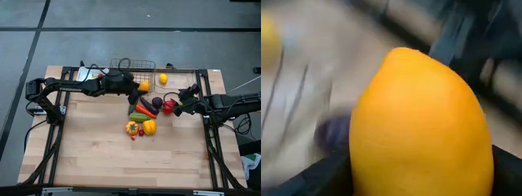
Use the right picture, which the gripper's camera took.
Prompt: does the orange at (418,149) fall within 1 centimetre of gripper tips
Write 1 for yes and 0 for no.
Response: 0

